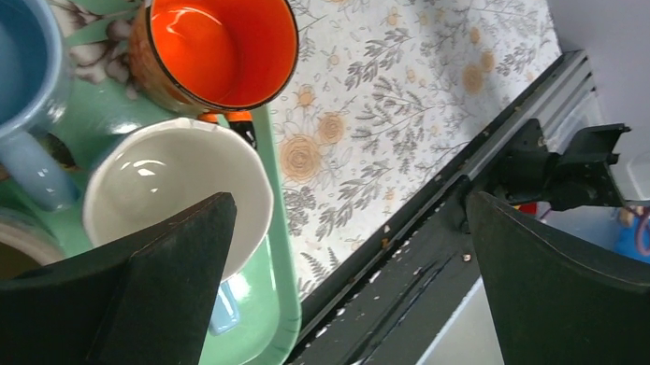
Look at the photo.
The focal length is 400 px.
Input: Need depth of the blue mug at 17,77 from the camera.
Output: ~22.6 centimeters.
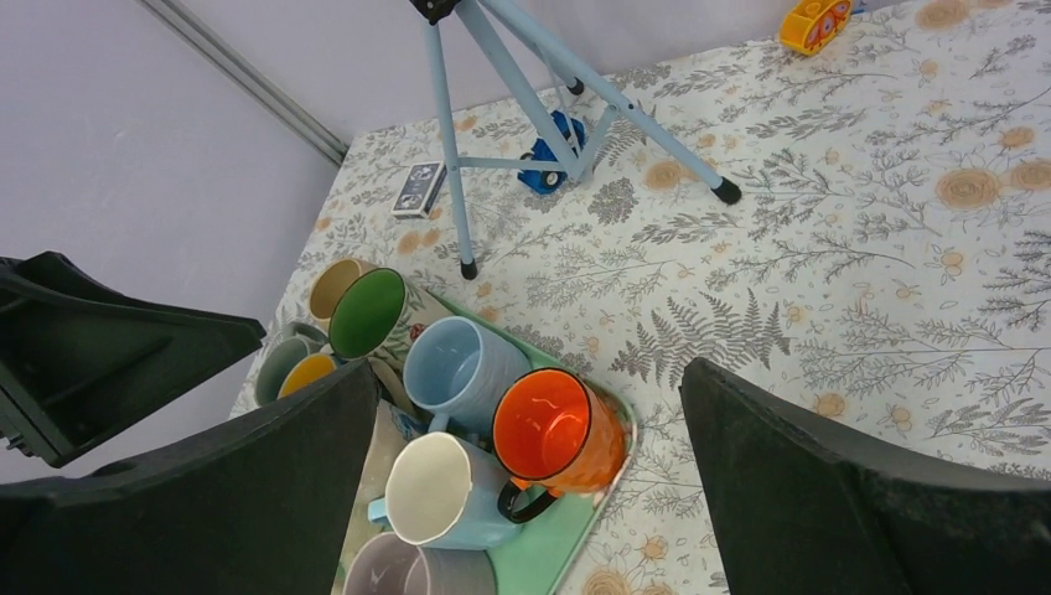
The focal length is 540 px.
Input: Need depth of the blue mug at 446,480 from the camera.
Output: ~41.6 centimeters.
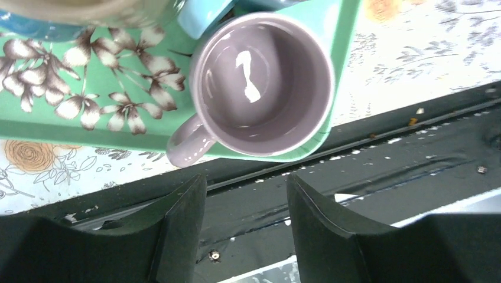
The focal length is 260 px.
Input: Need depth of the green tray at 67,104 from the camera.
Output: ~22.0 centimeters.
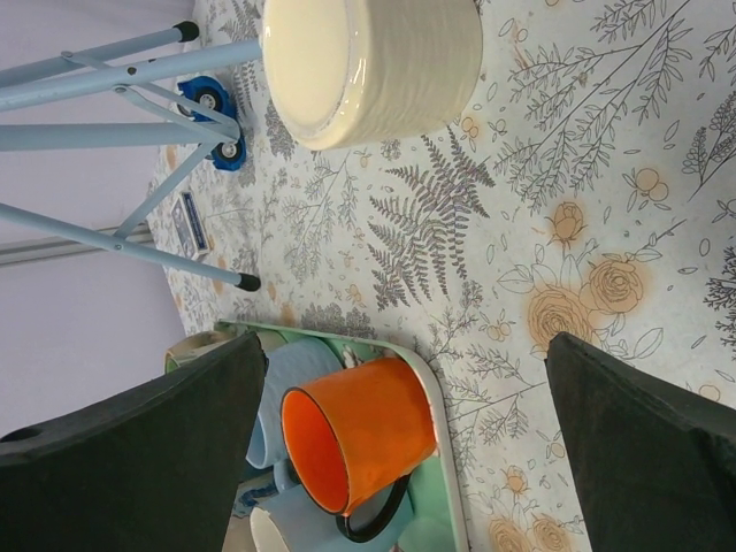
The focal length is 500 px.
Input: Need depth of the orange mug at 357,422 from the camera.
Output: ~31.3 centimeters.
